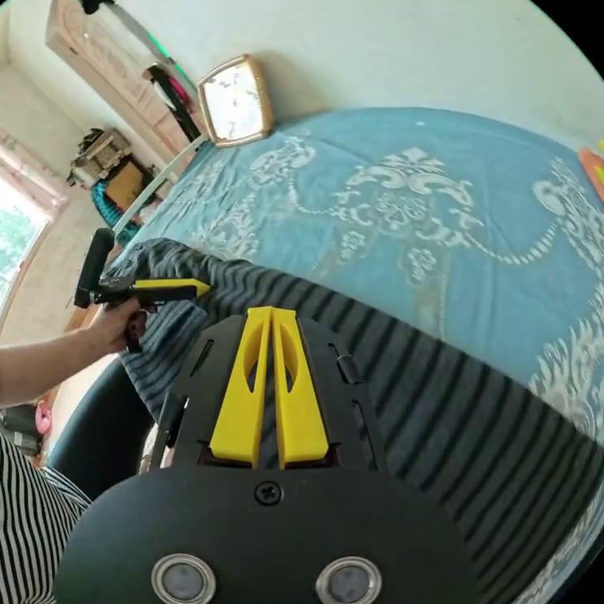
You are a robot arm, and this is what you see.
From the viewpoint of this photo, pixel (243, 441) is 2.3 inches away.
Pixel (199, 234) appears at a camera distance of 23.1 inches.
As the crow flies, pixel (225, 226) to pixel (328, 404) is 22.3 inches.
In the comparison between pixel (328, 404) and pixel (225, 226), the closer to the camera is pixel (328, 404).
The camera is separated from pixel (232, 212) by 22.5 inches.
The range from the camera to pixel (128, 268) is 20.9 inches.
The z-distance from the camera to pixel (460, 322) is 10.0 inches.
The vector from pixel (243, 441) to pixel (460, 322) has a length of 11.5 inches.
